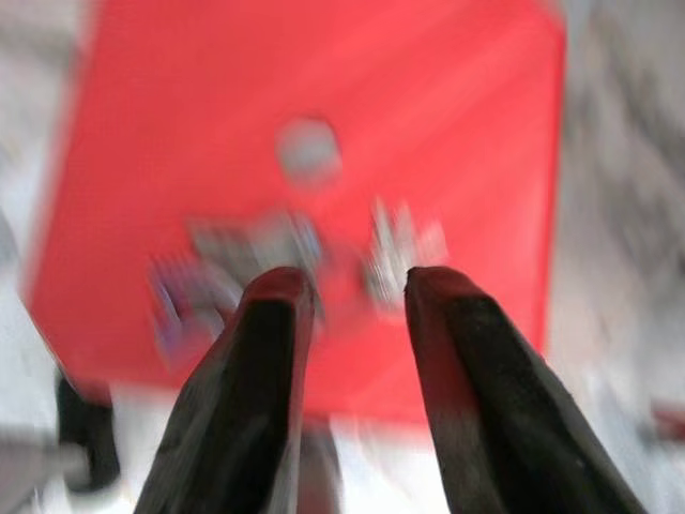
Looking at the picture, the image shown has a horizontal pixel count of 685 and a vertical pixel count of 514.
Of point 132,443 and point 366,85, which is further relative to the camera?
point 132,443

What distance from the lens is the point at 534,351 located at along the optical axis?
0.065m

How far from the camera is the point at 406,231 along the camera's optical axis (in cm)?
19.8

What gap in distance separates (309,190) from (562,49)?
0.143 metres

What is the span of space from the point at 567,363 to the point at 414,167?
1.830 feet

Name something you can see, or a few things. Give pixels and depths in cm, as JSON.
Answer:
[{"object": "keys", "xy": [290, 258], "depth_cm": 19.4}]

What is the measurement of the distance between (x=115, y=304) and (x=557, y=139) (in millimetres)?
223

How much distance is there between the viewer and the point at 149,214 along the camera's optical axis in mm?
201

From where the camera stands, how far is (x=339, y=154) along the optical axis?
0.203m

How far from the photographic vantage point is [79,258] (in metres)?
0.201

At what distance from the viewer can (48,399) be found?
0.618 m

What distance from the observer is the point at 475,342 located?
65 millimetres

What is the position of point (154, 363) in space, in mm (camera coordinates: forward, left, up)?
(195, 85, -51)

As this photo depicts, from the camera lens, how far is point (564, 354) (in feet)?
2.069

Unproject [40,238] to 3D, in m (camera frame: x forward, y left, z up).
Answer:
(0.203, 0.143, 0.006)

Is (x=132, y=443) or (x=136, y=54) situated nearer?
(x=136, y=54)

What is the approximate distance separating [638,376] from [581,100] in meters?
0.422
